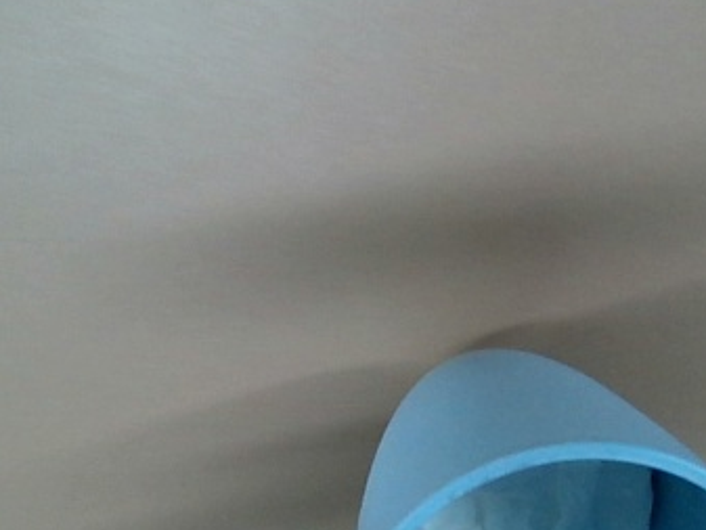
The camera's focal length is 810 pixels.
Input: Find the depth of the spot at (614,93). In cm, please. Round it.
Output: 24 cm.
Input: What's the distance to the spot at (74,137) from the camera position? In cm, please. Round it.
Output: 24 cm.
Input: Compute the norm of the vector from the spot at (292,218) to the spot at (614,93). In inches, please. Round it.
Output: 4 in.
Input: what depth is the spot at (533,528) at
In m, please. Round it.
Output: 0.21 m.
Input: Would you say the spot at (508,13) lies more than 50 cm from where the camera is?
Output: No.
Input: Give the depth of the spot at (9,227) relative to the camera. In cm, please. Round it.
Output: 25 cm.
